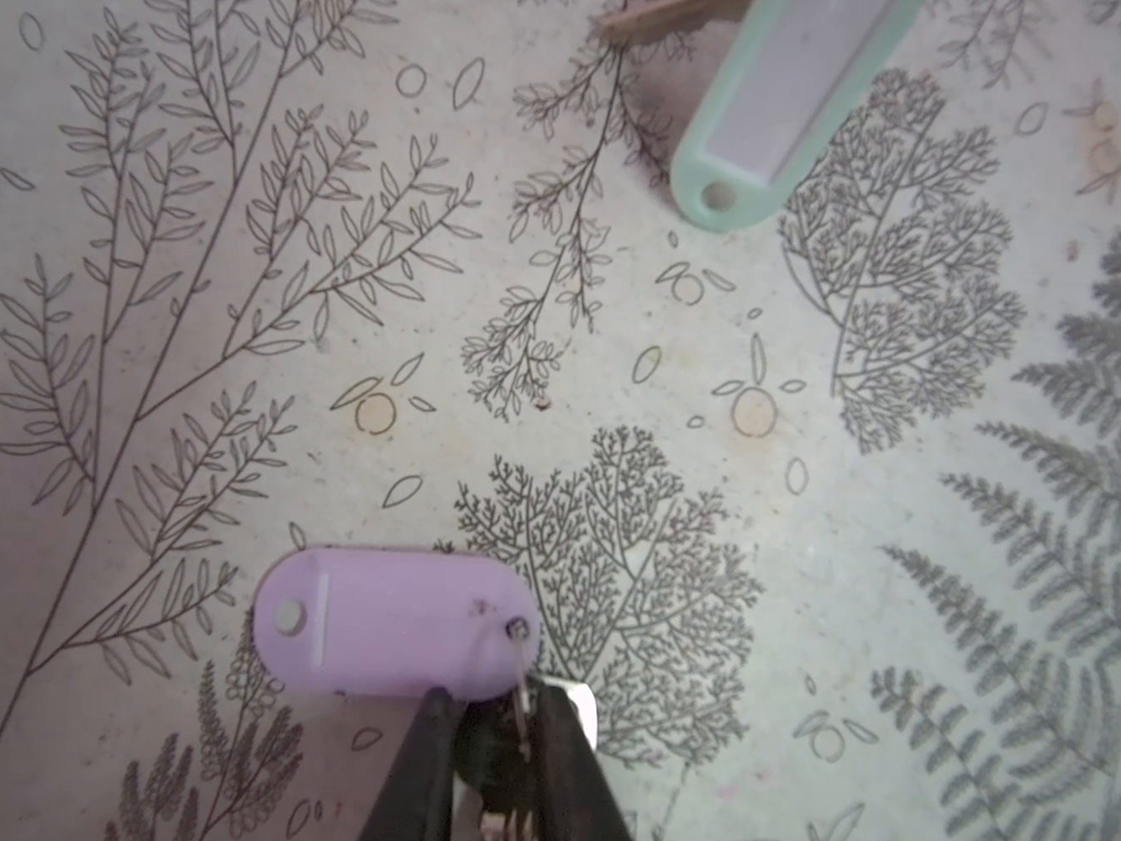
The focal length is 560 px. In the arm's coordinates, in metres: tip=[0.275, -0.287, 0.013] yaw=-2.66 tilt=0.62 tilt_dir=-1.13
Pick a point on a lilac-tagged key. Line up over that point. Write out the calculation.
Lilac-tagged key: pixel (366, 619)
Where the gripper would land: (492, 722)
Gap right in the image ≈ -0.022 m
Gap up in the image ≈ 0.015 m
Image right, in the arm's axes = (cos(yaw), sin(yaw)) = (cos(-2.66), sin(-2.66)) = (-0.886, -0.463)
Image up, in the arm's axes = (-sin(yaw), cos(yaw)) = (0.463, -0.886)
Move = gap right · image right + gap up · image up = -0.022 · (-0.886, -0.463) + 0.015 · (0.463, -0.886) = (0.026, -0.003) m
New position = tip + move = (0.275, -0.287) + (0.026, -0.003) = (0.301, -0.290) m
Length of the move = √(0.026² + (-0.003)²) = 0.026 m
Lined up before moving (within 0.02 m)? 0.026 ≥ 0.02, so no
